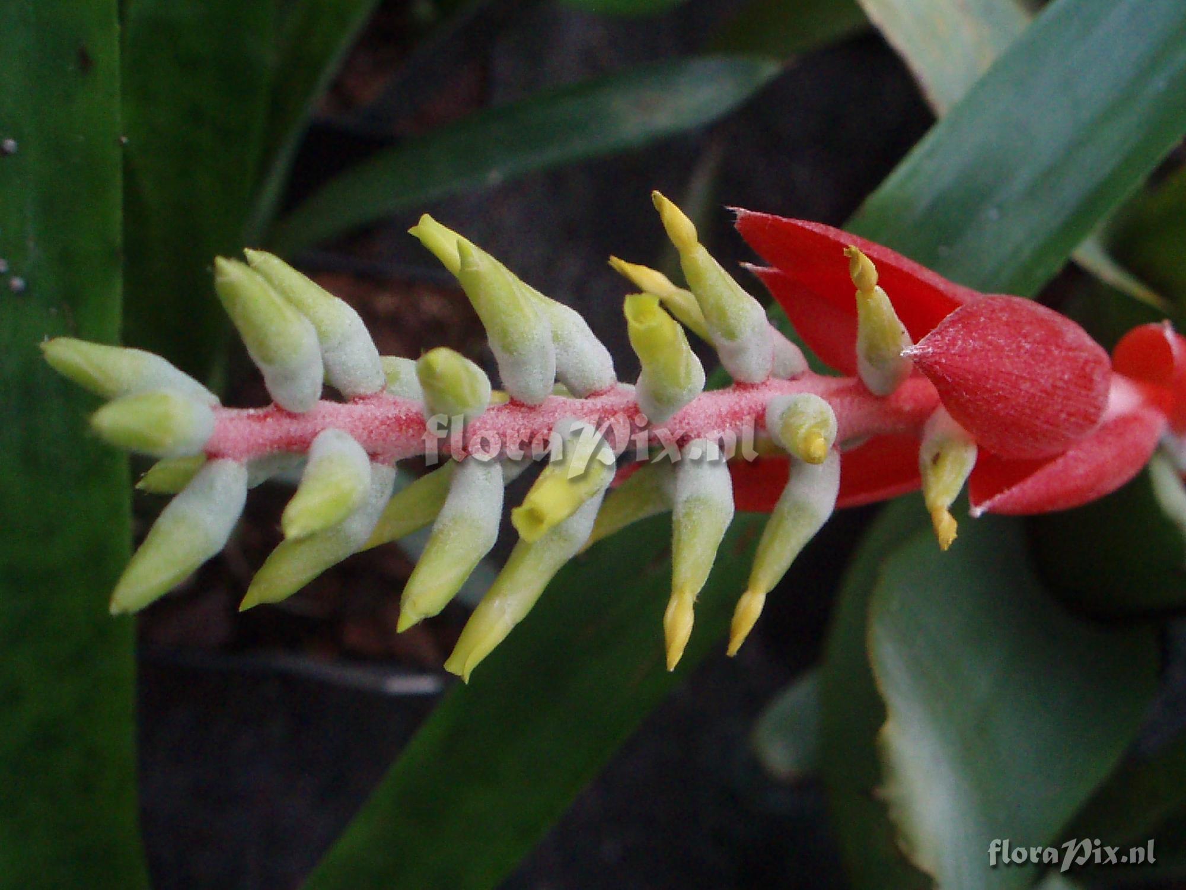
The image puts the pink stem segment at a depth of 10.2 centimeters.
From the viewpoint of this photo, the flower bud at <694, 534> is 10.3 centimeters away.
distance from the pointed yellow bud at <520, 587> to the spot at <259, 456> is roughly 2.3 centimeters
Between the spot at <259, 456> and the spot at <842, 335>, the one lying at greater depth is the spot at <842, 335>.
